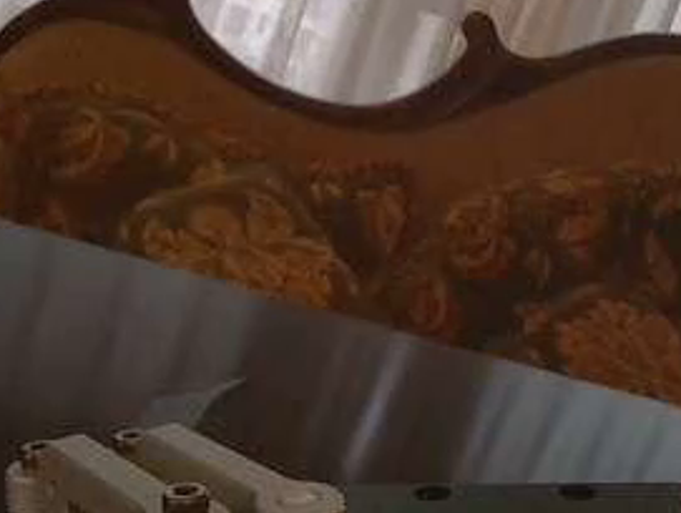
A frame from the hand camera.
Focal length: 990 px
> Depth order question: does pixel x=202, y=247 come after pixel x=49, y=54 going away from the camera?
no
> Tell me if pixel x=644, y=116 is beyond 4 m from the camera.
no
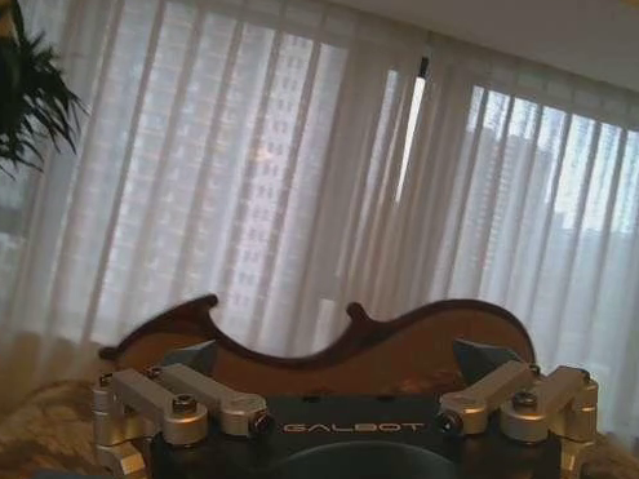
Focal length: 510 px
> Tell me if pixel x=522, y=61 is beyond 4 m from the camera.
no
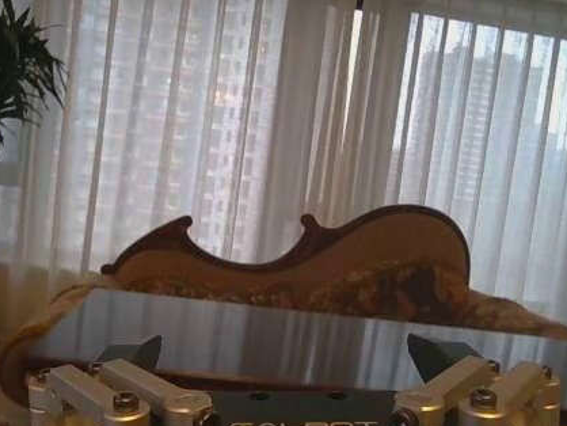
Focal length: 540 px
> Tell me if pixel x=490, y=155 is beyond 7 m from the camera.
no
